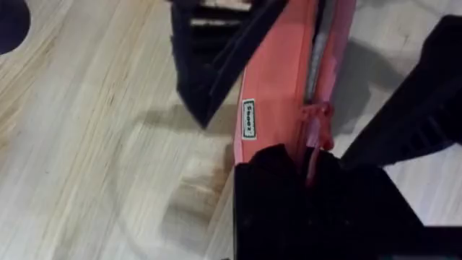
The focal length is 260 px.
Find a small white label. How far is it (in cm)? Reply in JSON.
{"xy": [249, 129], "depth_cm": 20.9}
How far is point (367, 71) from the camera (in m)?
0.28
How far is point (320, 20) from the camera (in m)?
0.18
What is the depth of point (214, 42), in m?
0.10
